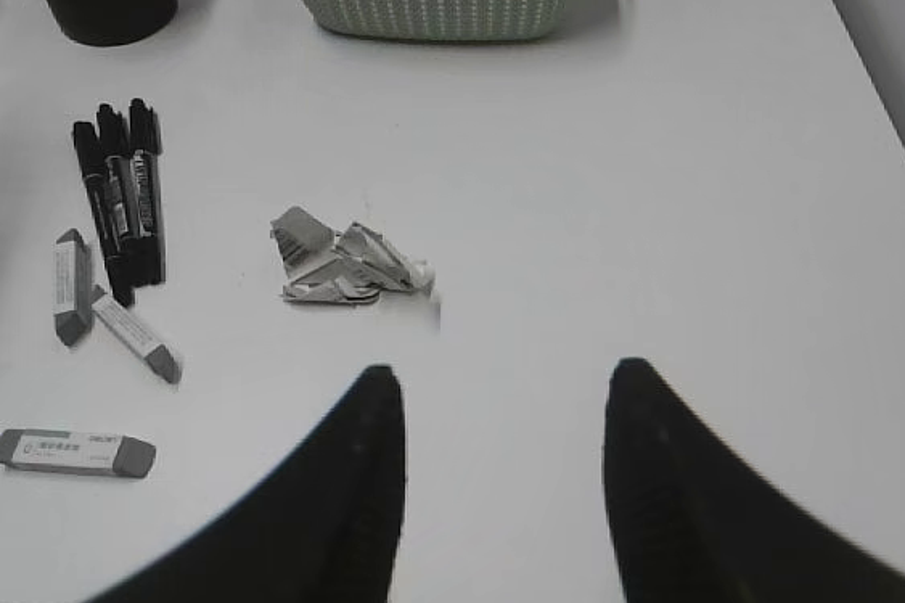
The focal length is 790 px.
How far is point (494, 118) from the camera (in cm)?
47.8
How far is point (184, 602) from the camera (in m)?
0.064
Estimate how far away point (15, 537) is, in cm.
32.5
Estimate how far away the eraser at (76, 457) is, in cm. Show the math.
Physical span ≈ 1.7 cm
Opposite edges: (76, 473), (78, 433)
Apparent span = √((78 - 76)² + (473 - 433)²) = 40 px
Distance = focal length · physical span / apparent span = 790 · 1.7 / 40 = 33.6 cm
